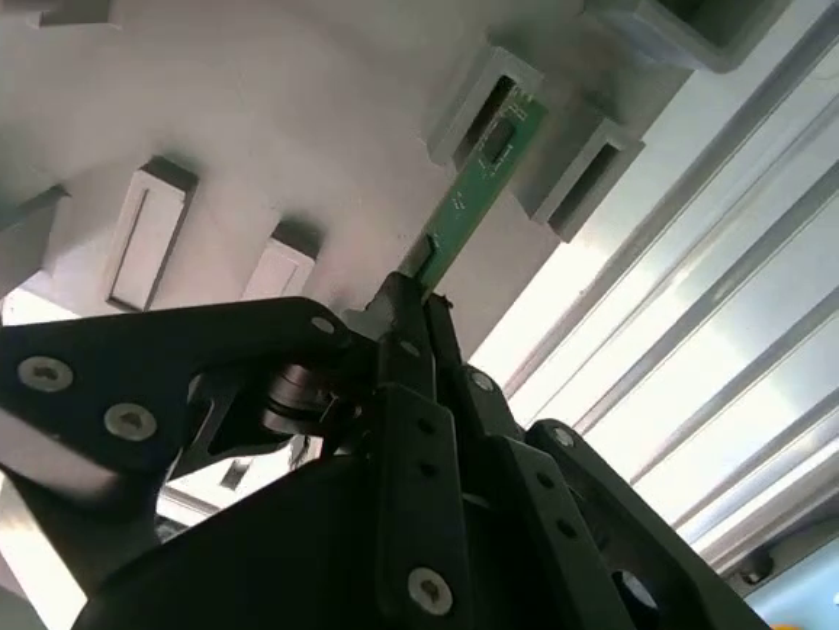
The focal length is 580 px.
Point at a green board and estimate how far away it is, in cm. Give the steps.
Pixel: (501, 145)
Opposite edges: (418, 279), (532, 99)
Size in the image = √((532 − 418)² + (279 − 99)²) = 213 px
Physical size ≈ 5.6 cm
Depth = focal length × physical size ÷ size in the image = 580 × 5.6 ÷ 213 = 15.2 cm
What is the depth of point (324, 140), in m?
0.187
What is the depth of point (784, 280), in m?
0.212
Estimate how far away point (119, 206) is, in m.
0.201
